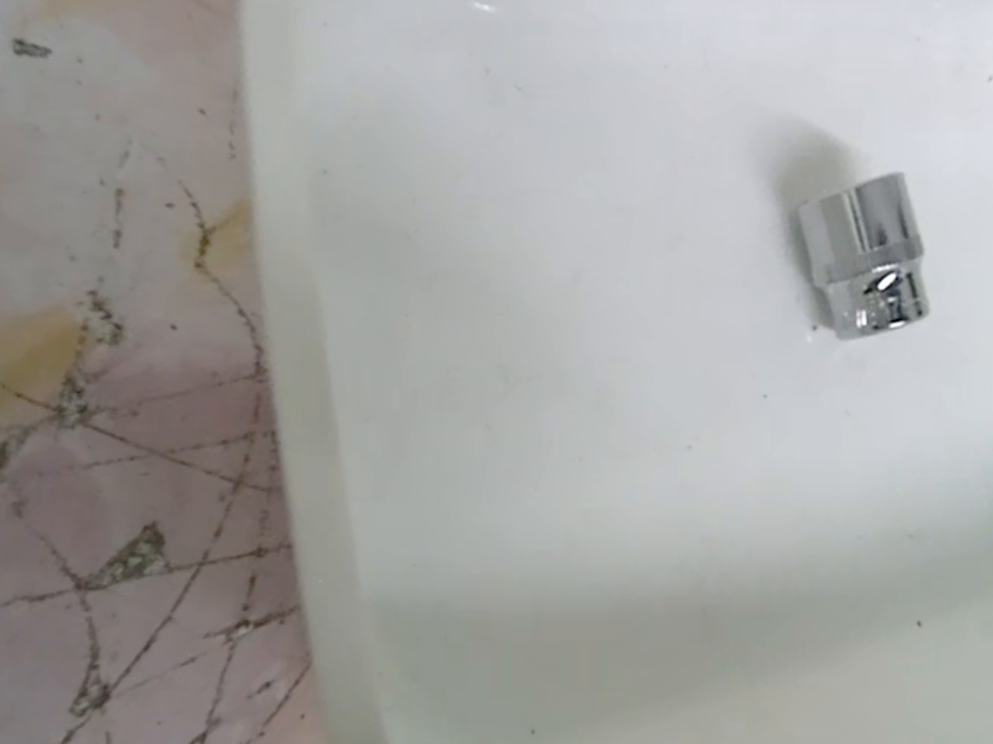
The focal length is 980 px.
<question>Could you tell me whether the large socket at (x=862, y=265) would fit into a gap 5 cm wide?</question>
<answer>yes</answer>
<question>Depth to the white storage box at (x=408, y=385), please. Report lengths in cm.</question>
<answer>Estimated at 17.4 cm.</answer>
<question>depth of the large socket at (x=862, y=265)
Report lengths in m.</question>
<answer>About 0.211 m from the camera.</answer>
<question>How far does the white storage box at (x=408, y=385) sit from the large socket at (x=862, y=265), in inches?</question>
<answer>The distance is about 3.9 in.</answer>
